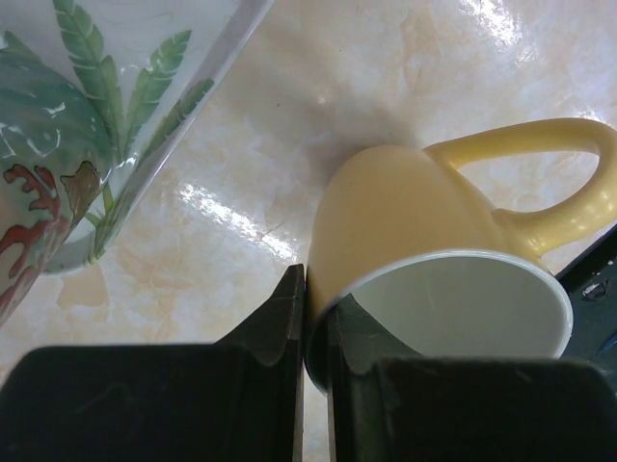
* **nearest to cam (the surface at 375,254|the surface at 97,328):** the surface at 375,254
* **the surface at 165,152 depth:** 7.4 inches
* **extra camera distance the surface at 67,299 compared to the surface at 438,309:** 2.7 inches
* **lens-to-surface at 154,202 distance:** 7.9 inches
